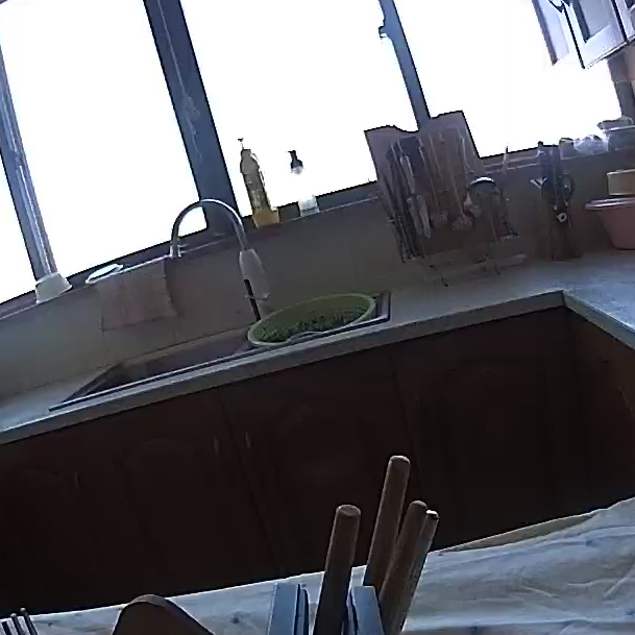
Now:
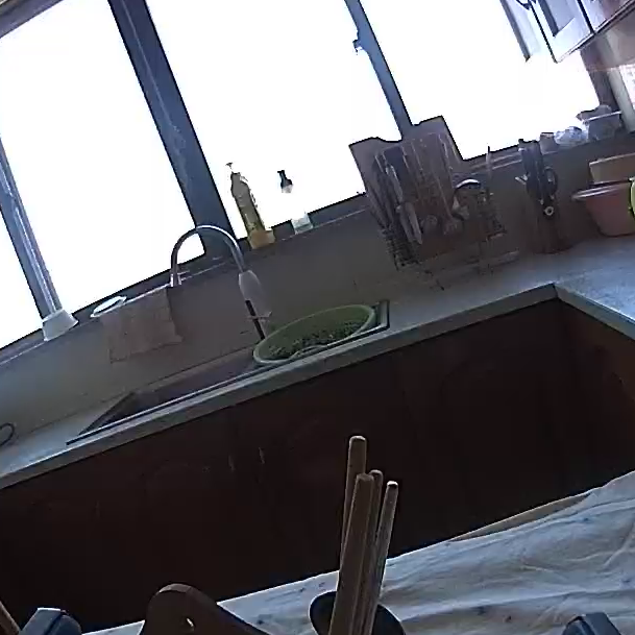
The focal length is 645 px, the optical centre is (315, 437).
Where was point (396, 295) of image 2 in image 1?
[399, 288]
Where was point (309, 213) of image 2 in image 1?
[317, 196]
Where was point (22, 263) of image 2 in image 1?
[21, 222]
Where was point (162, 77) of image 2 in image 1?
[181, 47]
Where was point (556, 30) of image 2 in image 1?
[587, 36]
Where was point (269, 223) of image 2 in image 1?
[275, 203]
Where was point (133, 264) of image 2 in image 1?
[131, 233]
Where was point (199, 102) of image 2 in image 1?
[215, 75]
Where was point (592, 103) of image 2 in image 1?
[614, 114]
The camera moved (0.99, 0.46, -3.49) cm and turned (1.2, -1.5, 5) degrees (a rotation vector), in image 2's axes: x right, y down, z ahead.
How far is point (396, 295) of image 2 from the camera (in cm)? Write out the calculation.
Match in image 1: (399, 288)
Lens distortion: small
Without the rotation = (399, 288) rotated by (-1.2, 1.5, -5) degrees = (403, 294)
Parallax in x = 403 - 396 = 7 px, too small to triangulate
Estimated depth ≈ 169.2 cm
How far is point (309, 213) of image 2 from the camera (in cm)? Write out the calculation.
Match in image 1: (317, 196)
Lens distortion: too large to triangulate
Estimated depth ≈ 183.3 cm
